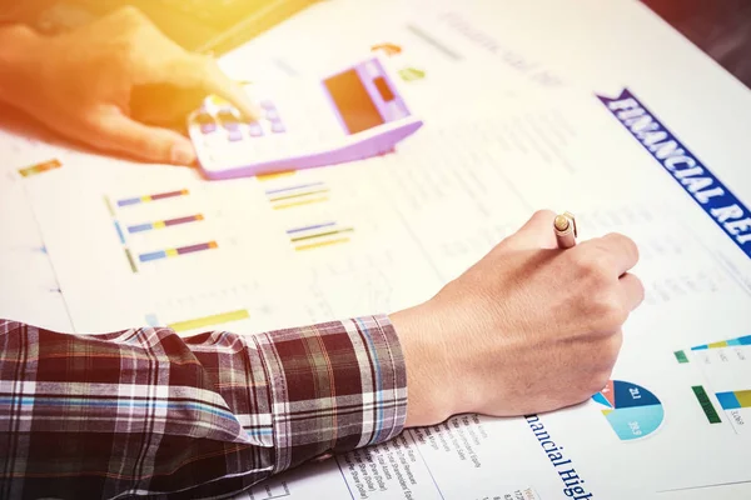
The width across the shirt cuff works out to 7.1 centimetres.
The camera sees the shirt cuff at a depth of 66.3 centimetres.
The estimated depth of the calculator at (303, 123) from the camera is 84.5 centimetres.
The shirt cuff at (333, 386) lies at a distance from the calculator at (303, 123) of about 23.7 centimetres.
